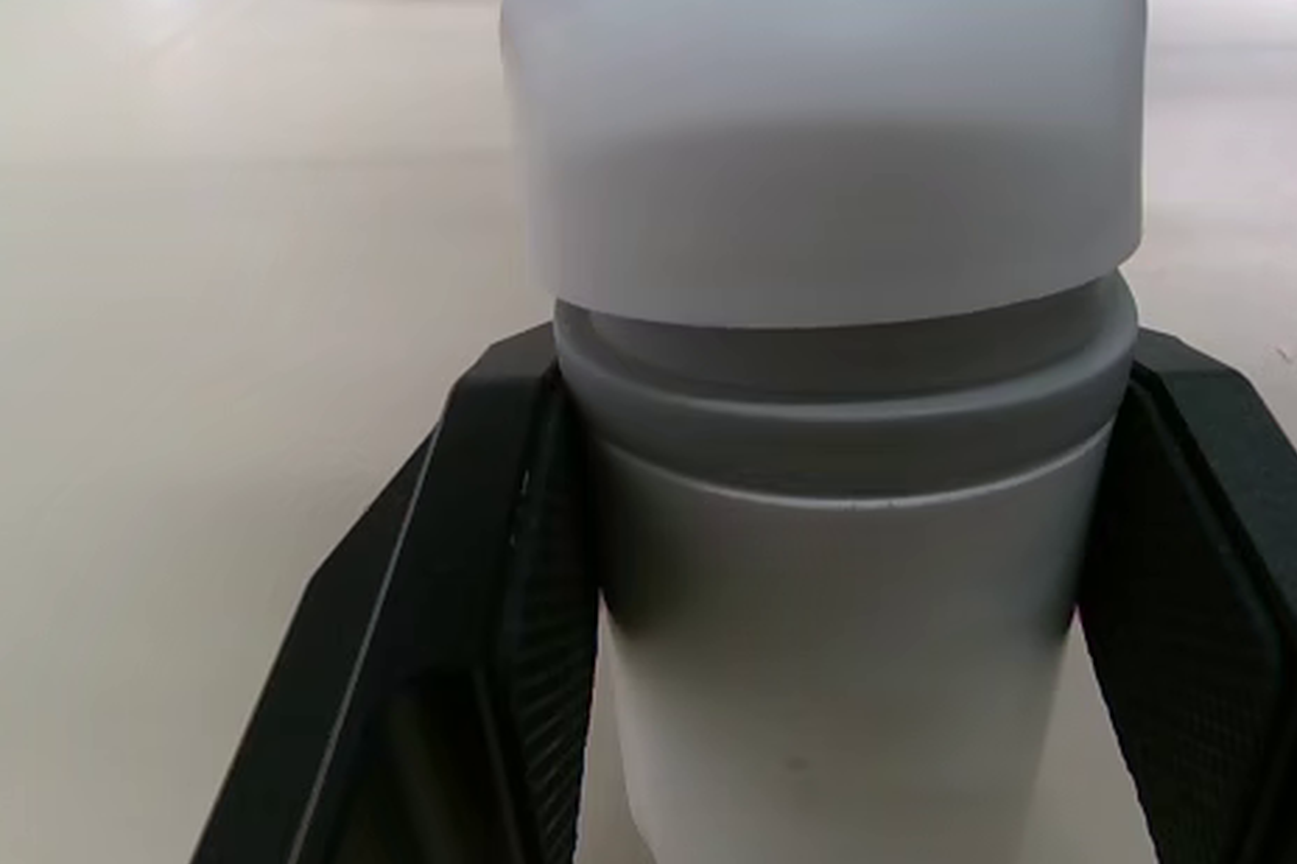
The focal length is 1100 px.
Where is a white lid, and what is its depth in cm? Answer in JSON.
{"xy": [823, 1], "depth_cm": 6.2}
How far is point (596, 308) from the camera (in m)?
0.070
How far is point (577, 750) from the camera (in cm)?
7.8
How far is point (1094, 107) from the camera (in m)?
0.066
